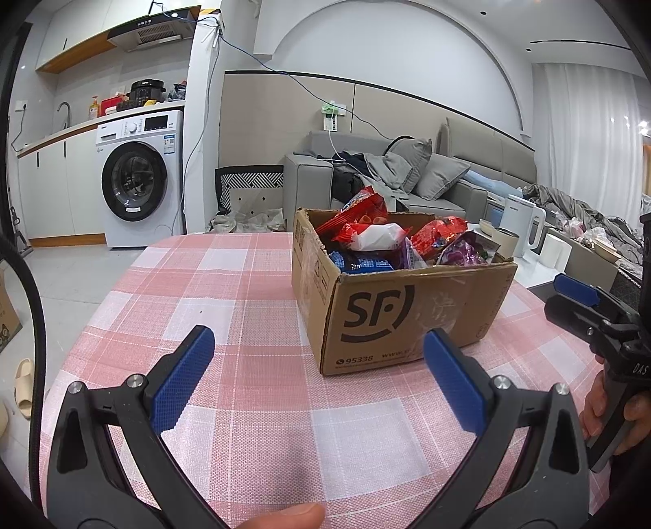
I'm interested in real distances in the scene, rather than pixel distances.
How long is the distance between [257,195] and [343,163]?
96.7cm

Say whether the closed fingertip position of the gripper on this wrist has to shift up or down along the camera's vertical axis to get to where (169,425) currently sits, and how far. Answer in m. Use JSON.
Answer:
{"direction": "down", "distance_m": 0.023}

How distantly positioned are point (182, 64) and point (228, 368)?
2.325 metres

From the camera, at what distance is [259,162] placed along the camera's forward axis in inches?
83.47

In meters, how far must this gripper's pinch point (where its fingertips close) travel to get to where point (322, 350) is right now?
0.112

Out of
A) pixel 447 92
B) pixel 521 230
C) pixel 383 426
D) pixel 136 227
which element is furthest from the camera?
pixel 447 92

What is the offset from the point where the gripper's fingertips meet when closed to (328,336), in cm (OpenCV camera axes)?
(0.9, 3.6, 8.5)

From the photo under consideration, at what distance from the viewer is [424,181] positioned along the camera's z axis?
1945 mm

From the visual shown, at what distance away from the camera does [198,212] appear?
170.2cm

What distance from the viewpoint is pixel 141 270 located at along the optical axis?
1.293 feet

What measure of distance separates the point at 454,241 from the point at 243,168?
2.242m

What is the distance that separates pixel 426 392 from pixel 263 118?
229.7cm

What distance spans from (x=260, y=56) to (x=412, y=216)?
232.8 centimetres

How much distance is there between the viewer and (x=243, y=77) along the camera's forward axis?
5.769 feet

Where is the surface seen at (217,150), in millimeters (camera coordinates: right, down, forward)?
(-899, -936, 1952)

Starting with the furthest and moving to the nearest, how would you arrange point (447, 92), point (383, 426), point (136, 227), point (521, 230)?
point (447, 92) → point (136, 227) → point (521, 230) → point (383, 426)

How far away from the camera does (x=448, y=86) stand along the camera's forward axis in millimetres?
2160

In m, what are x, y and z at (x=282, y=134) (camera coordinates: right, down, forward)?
(-0.330, -1.099, 2.057)

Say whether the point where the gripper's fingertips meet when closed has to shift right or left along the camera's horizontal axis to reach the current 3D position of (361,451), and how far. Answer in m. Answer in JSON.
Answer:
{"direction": "right", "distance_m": 0.037}

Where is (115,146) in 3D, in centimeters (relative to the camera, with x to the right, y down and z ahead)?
(-147.9, -79.9, 124.4)

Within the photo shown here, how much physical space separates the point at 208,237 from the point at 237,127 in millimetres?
1823

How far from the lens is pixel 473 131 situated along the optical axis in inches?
90.53

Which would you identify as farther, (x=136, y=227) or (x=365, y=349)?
(x=136, y=227)

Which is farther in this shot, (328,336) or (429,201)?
(429,201)

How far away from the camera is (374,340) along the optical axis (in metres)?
0.228

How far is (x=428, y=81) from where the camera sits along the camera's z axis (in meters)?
2.105

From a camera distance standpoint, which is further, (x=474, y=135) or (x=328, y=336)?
(x=474, y=135)
